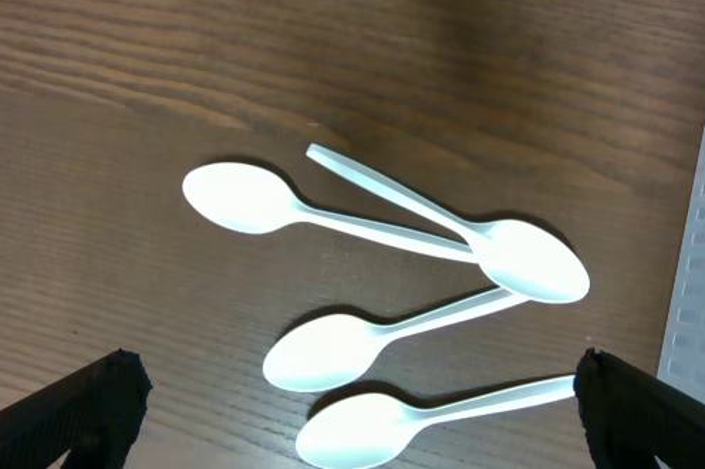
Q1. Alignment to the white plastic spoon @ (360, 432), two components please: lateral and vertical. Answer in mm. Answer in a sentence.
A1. Jog 3mm right and 141mm down.

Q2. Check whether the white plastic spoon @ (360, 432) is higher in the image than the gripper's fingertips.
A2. No.

